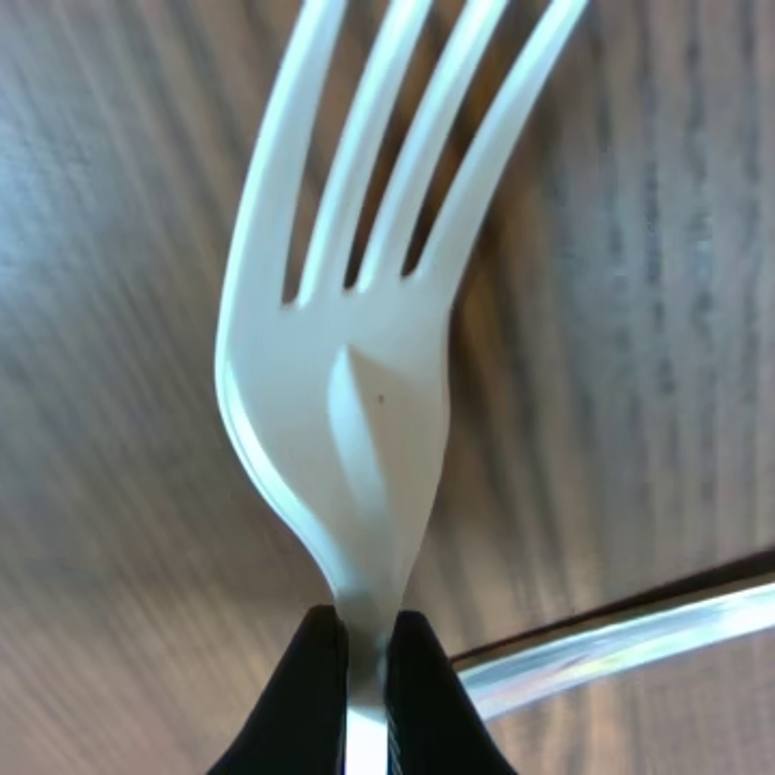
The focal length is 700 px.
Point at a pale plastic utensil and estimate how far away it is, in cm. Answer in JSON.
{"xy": [332, 388], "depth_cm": 8.1}
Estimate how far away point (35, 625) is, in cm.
10.8
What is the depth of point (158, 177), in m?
0.073
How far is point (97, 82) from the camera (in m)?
0.068
